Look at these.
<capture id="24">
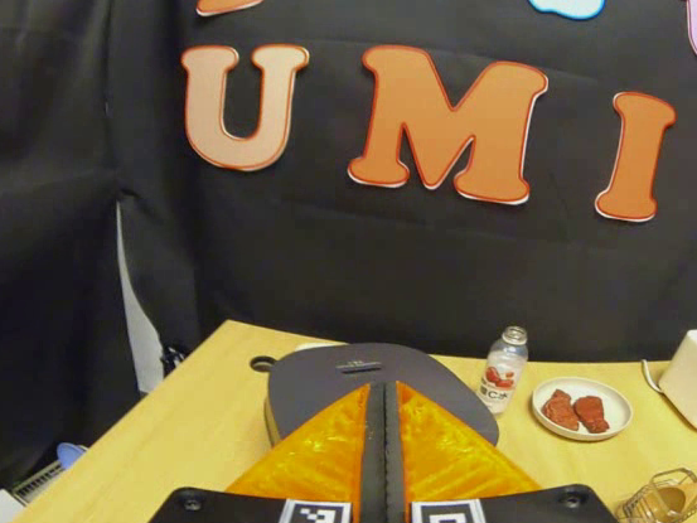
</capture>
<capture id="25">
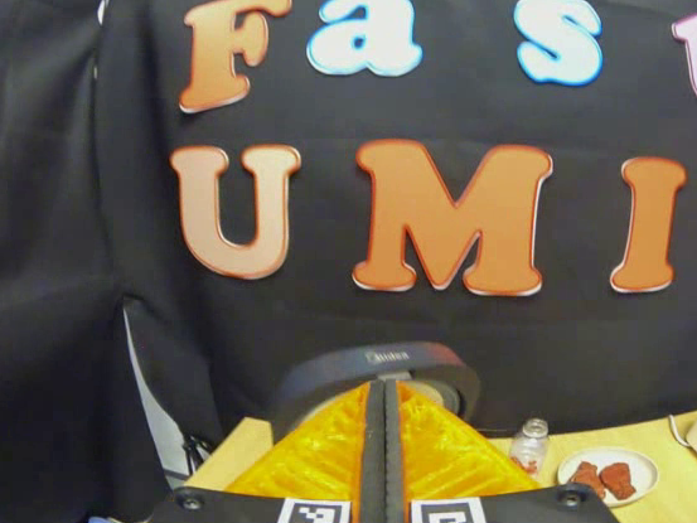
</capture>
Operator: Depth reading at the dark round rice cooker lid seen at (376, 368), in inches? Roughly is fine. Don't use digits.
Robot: Thirteen inches
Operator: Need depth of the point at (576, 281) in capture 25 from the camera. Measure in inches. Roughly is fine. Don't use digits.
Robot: Twenty-seven inches
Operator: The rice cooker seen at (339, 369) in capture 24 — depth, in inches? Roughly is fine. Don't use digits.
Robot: Seventeen inches
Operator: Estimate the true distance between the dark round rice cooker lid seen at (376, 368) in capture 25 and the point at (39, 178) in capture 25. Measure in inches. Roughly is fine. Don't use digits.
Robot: Thirty-two inches
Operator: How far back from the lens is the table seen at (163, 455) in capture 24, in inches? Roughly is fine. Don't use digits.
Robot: Eighteen inches
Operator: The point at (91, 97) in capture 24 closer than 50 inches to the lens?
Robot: Yes
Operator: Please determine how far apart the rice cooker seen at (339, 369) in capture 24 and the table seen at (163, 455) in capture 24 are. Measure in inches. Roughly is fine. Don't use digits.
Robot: Twelve inches
